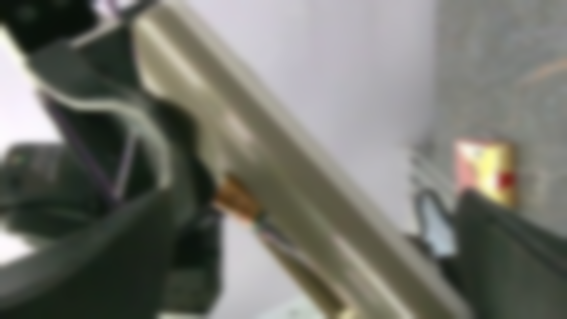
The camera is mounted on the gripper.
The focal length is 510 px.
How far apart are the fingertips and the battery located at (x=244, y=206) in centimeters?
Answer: 2.0 cm
